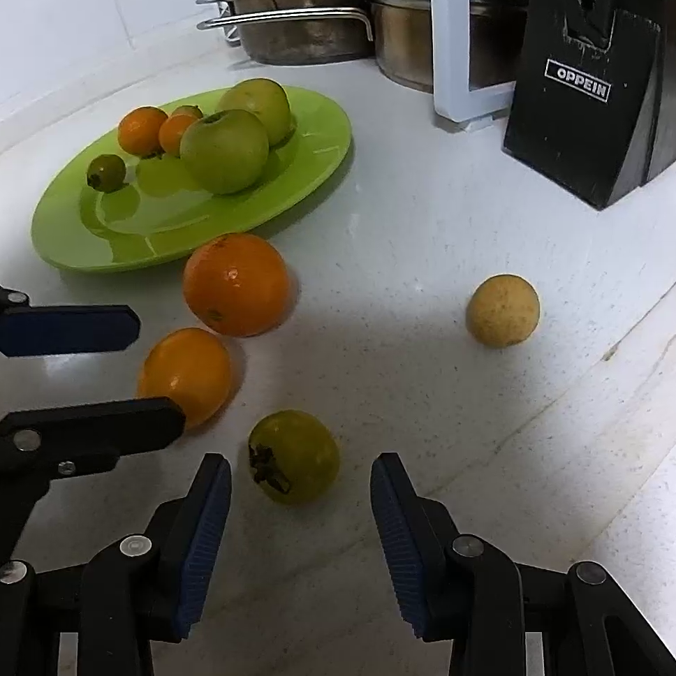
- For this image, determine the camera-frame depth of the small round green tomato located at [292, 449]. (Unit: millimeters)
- 120 millimeters
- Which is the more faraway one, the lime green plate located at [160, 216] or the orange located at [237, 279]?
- The lime green plate
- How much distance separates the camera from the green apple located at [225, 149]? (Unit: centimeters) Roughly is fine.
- 20 centimeters
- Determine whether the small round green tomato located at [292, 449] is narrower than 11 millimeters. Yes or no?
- No
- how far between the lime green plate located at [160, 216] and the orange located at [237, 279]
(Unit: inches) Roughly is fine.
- 5 inches
